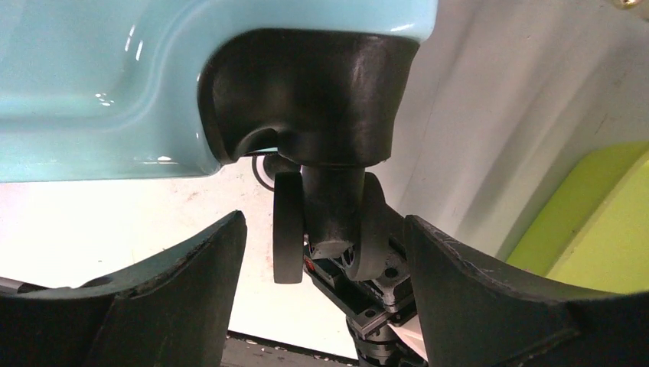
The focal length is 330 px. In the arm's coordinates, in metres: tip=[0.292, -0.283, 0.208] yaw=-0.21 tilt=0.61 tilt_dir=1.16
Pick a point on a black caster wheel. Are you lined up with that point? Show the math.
Black caster wheel: pixel (289, 228)
Going straight down, the gripper lands at: (321, 223)
Offset right in the picture: about -0.015 m
Offset up in the picture: about 0.003 m
Picture right, in the arm's axes = (cos(yaw), sin(yaw)) = (cos(-0.21), sin(-0.21)) = (0.978, -0.208)
Picture up, in the arm's axes = (-sin(yaw), cos(yaw)) = (0.208, 0.978)
Move = offset right * picture right + offset up * picture up = -0.015 * (0.978, -0.208) + 0.003 * (0.208, 0.978) = (-0.014, 0.006) m
Target = tip + move = (0.292, -0.283) + (-0.014, 0.006) = (0.278, -0.277) m
Distance to move = sqrt((-0.014)^2 + 0.006^2) = 0.015 m
Lined up (within 0.02 m)? 0.015 < 0.02, so yes
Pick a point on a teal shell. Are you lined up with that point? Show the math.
Teal shell: pixel (99, 92)
Going straight down, the gripper lands at: (321, 223)
Offset right in the picture: about -0.066 m
Offset up in the picture: about 0.059 m
Picture right, in the arm's axes = (cos(yaw), sin(yaw)) = (cos(-0.21), sin(-0.21)) = (0.978, -0.208)
Picture up, in the arm's axes = (-sin(yaw), cos(yaw)) = (0.208, 0.978)
Move = offset right * picture right + offset up * picture up = -0.066 * (0.978, -0.208) + 0.059 * (0.208, 0.978) = (-0.052, 0.071) m
Target = tip + move = (0.292, -0.283) + (-0.052, 0.071) = (0.240, -0.212) m
Distance to move = sqrt((-0.052)^2 + 0.071^2) = 0.088 m
Lined up (within 0.02 m)? 0.088 >= 0.02, so no
